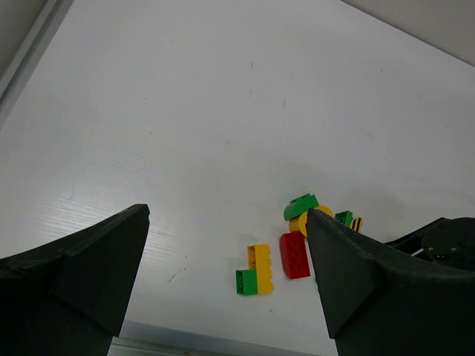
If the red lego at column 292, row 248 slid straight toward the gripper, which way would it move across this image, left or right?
left
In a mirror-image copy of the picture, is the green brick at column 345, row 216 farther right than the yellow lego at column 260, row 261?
no
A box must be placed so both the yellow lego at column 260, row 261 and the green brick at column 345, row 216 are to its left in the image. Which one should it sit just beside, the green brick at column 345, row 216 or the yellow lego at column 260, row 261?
the green brick
